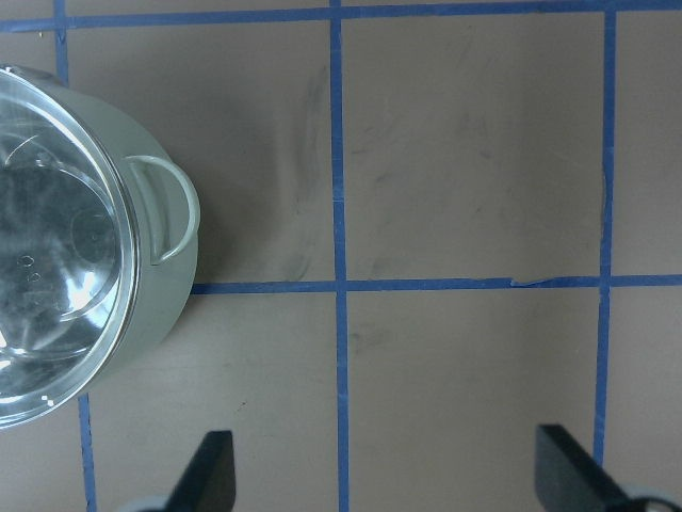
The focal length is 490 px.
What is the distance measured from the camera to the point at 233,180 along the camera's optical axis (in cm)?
43.7

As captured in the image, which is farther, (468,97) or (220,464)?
(468,97)

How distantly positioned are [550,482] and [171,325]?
355 millimetres

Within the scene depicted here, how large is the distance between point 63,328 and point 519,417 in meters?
0.403

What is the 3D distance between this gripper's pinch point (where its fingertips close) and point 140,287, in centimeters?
23.2

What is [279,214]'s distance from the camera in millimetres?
439

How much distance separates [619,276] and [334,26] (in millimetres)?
334

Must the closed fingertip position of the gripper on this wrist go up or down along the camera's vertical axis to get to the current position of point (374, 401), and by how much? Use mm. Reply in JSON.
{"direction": "down", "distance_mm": 77}

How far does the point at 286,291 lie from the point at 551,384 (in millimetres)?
256

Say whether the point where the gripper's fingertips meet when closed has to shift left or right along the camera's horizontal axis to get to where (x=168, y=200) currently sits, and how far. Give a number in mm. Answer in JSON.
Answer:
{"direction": "left", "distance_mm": 144}

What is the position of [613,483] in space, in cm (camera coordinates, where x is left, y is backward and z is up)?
(-6.1, -11.2, -5.3)

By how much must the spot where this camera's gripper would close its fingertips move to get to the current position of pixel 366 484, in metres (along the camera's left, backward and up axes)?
(-0.007, -0.302, -0.158)

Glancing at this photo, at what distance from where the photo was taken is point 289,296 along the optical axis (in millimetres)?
446

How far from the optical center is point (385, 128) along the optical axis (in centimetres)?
43.0

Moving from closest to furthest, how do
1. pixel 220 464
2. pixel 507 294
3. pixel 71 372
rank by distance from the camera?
pixel 220 464 → pixel 71 372 → pixel 507 294

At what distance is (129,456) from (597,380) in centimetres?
44.0

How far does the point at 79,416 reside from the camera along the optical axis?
46.1 cm

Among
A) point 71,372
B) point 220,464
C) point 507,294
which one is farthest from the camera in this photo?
point 507,294

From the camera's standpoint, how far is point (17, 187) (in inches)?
15.48

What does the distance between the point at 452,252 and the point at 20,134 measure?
1.177 ft

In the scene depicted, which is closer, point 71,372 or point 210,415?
point 71,372

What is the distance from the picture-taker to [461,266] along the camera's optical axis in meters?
0.441

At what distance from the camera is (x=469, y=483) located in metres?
0.459

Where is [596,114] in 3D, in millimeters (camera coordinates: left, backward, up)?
(-215, -426, 119)

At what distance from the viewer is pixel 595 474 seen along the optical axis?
11.5 cm

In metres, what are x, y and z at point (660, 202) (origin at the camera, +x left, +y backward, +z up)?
(-0.275, -0.432, 0.044)
